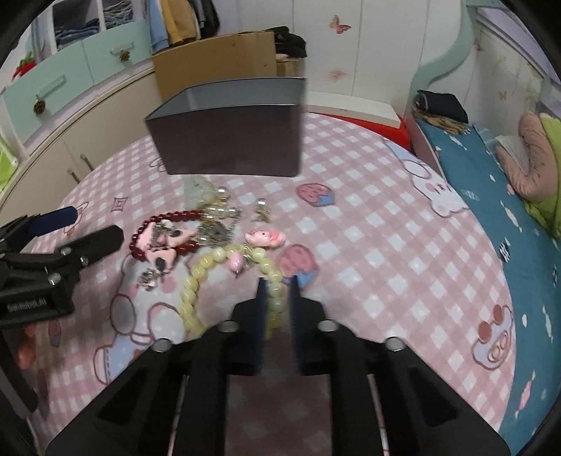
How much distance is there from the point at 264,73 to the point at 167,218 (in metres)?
0.839

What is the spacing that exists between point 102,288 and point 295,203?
0.175 metres

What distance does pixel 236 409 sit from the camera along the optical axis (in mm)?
87

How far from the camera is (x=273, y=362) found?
0.103 metres

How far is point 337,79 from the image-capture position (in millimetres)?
1096

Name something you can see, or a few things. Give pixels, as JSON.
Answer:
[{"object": "yellow bead bracelet", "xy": [210, 261]}]

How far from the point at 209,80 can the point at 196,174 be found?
704mm

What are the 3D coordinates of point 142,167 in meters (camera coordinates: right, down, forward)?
(-0.165, -0.082, 0.222)

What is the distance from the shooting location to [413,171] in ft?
0.623

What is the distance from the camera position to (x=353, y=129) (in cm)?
23.9

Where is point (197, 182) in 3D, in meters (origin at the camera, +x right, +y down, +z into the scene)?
(-0.074, -0.048, 0.191)

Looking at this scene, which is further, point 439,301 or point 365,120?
point 365,120

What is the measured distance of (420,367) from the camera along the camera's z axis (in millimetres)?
49

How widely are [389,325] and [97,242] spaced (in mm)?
182

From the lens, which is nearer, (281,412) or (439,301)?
(281,412)

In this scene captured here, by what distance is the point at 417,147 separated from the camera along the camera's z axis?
0.927 metres

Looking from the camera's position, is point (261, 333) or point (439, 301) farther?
point (439, 301)

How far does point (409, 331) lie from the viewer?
105mm
